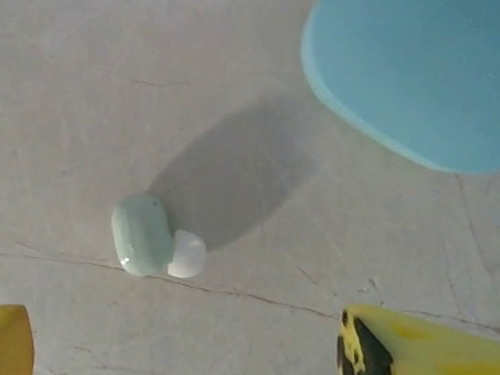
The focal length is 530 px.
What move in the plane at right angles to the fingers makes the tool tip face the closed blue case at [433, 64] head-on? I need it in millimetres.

right: 56 millimeters and up: 35 millimeters

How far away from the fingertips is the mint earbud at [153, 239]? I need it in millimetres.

around 56 millimeters

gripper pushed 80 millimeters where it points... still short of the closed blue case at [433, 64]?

no

